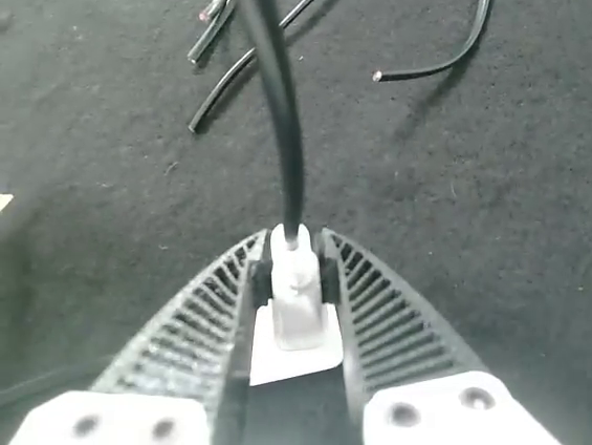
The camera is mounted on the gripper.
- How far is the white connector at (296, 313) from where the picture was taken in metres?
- The distance between the lens and the white connector at (296, 313) is 0.122 metres.
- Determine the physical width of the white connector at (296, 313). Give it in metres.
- A grasp on the white connector at (296, 313) requires a jaw opening of about 0.012 metres.
